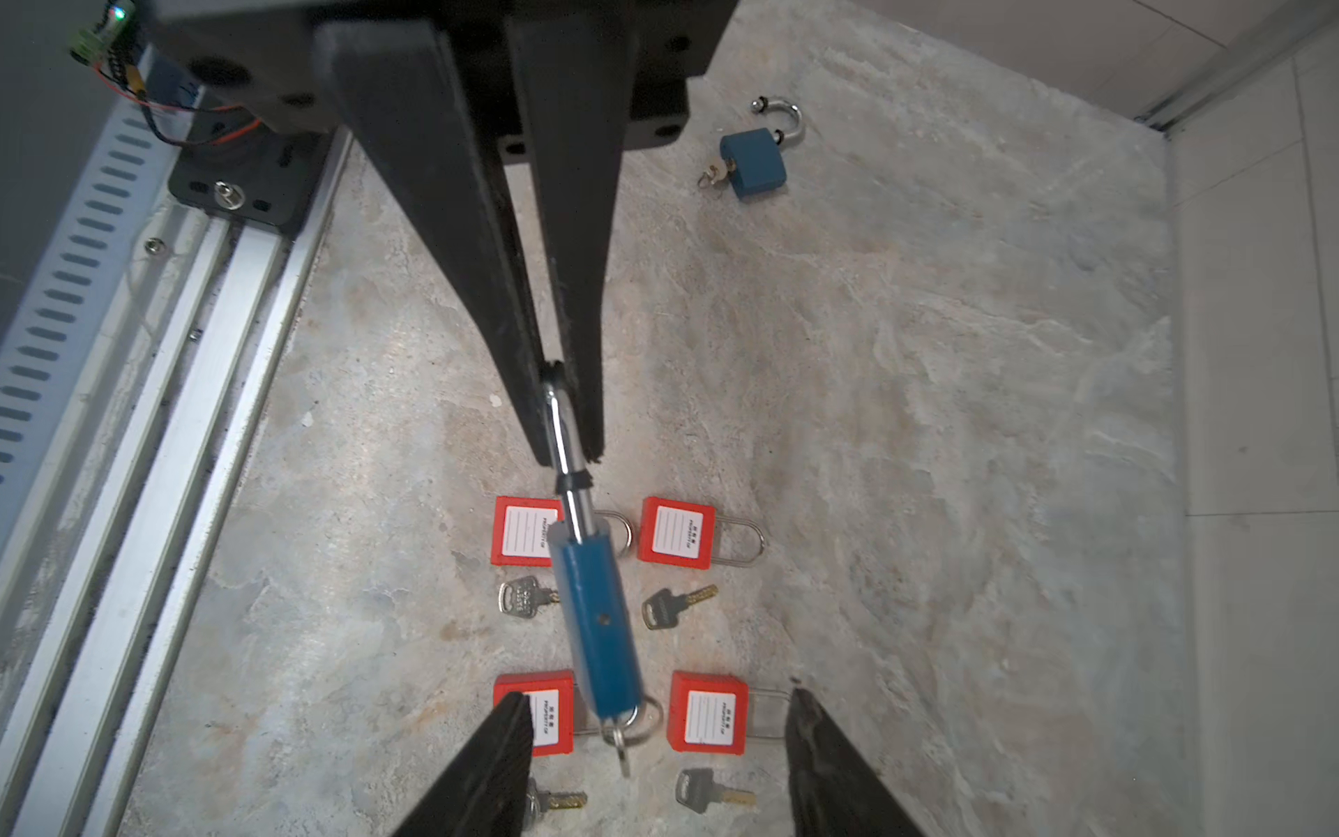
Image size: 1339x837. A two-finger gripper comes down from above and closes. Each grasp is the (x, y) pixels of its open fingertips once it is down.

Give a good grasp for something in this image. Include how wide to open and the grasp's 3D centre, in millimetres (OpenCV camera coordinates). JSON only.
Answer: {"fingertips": [[736, 126], [763, 212]], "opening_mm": 71, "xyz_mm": [83, -210, 375]}

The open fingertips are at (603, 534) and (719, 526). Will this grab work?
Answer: No

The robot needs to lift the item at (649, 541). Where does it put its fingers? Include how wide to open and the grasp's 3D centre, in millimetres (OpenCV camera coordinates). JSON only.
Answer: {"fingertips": [[667, 585], [684, 483]], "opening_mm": 65, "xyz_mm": [20, 52, 317]}

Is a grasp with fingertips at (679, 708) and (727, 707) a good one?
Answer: No

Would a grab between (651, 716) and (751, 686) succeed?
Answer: Yes

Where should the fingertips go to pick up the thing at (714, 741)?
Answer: [[652, 704], [752, 711]]

